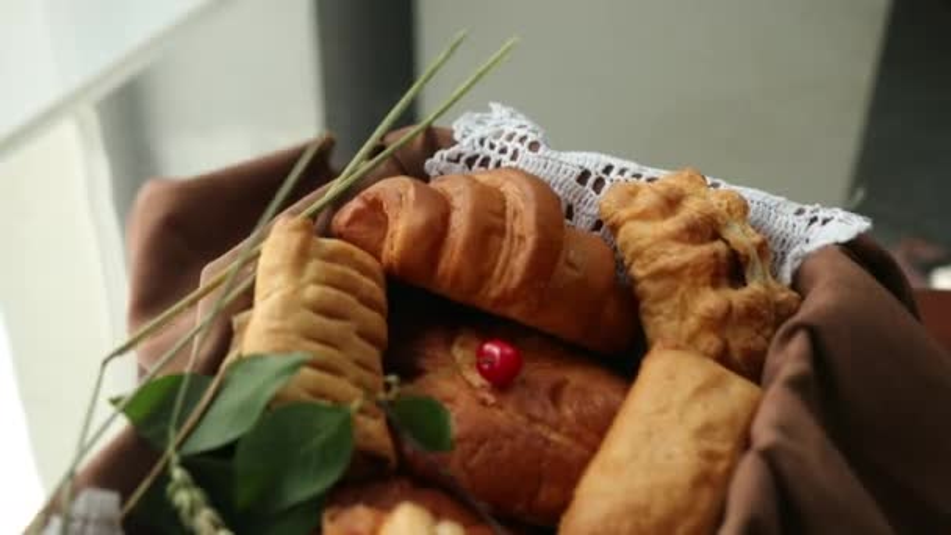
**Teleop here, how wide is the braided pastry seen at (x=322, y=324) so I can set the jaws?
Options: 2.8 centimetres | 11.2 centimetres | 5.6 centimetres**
5.6 centimetres

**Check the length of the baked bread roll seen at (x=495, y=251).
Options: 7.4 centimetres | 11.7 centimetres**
11.7 centimetres

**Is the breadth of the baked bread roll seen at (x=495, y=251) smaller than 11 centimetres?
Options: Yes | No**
Yes

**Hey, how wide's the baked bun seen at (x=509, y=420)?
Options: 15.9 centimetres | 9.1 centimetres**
9.1 centimetres

